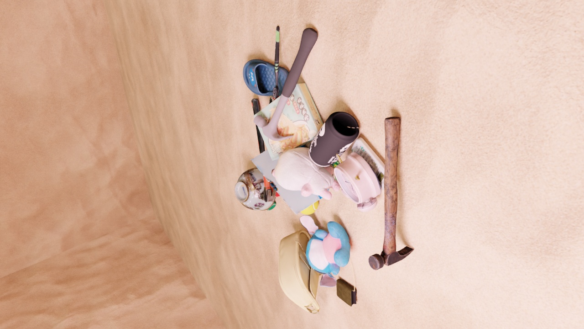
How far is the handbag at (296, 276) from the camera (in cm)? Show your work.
Edges: (303, 230), (303, 309)
True size across the view ≈ 24.3 cm
Size in the image = 309 - 230 = 79 px
Focal length ≈ 420 px
Distance = focal length · true size / size in the image = 420 · 24.3 / 79 = 129.2 cm
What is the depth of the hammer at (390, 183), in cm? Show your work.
Edges: (399, 117), (381, 267)
True size across the view ≈ 32.6 cm
Size in the image = √((399 - 381)² + (267 - 117)²) = 151 px
Distance = focal length · true size / size in the image = 420 · 32.6 / 151 = 90.7 cm
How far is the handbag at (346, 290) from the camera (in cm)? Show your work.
Edges: (336, 284), (356, 299)
True size across the view ≈ 7.7 cm
Size in the image = √((356 - 336)² + (299 - 284)²) = 25 px
Distance = focal length · true size / size in the image = 420 · 7.7 / 25 = 129.4 cm
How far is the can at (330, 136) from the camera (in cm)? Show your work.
Edges: (353, 116), (313, 161)
True size across the view ≈ 14.6 cm
Size in the image = √((353 - 313)² + (161 - 116)²) = 60 px
Distance = focal length · true size / size in the image = 420 · 14.6 / 60 = 102.2 cm
